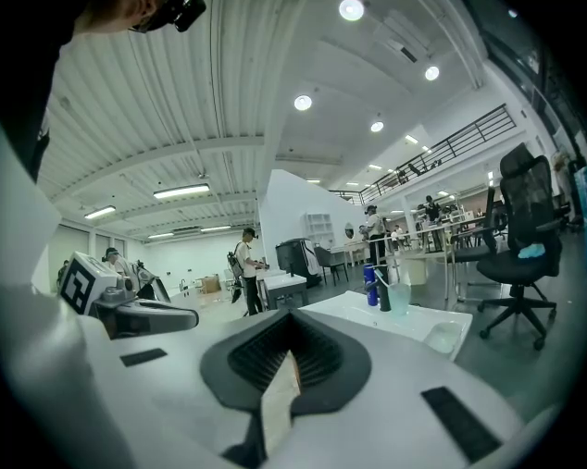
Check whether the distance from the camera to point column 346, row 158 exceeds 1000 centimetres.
no
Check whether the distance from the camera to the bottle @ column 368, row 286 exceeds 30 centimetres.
yes
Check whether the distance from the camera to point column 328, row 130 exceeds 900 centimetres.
no
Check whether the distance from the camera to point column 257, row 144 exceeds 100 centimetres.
yes
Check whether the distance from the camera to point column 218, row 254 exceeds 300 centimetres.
yes
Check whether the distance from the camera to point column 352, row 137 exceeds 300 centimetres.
yes
